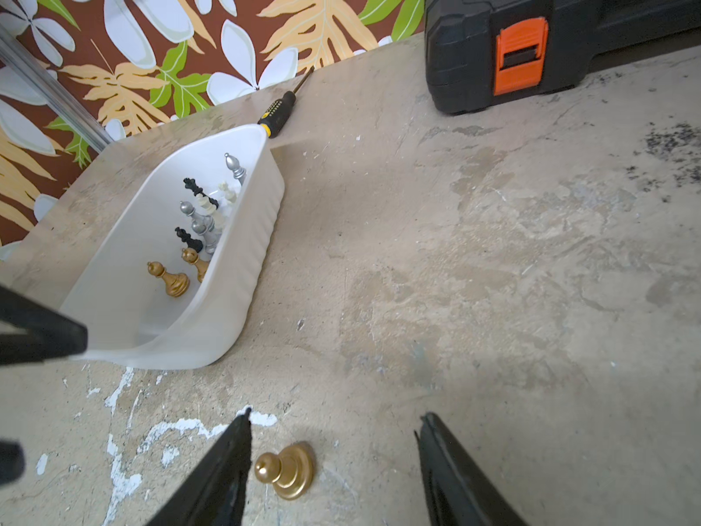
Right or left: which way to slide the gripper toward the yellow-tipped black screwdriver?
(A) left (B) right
(A)
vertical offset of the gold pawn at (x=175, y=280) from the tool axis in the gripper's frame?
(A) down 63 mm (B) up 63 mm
(A)
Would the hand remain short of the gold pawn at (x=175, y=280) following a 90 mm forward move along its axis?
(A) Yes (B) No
(A)
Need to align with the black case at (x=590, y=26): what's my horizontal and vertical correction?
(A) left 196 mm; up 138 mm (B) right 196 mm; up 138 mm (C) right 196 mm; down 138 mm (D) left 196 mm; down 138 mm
(B)
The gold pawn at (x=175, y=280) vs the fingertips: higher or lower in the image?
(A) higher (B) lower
(A)
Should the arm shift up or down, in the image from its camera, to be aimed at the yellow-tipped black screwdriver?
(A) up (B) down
(A)
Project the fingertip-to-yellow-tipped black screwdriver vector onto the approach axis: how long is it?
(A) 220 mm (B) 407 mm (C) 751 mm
(B)
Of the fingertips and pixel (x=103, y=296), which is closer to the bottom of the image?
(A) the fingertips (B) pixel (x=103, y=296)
(A)
